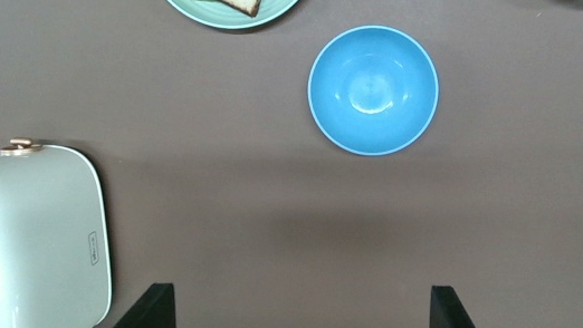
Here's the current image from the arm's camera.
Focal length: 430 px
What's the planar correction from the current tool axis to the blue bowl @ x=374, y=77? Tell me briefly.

Go 5.8 cm right and 9.5 cm up.

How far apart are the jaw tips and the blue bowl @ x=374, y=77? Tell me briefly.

Something like 35.4 cm.

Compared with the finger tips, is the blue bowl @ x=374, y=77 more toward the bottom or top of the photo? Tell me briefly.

The blue bowl @ x=374, y=77 is nearer the top of the photo than the finger tips.

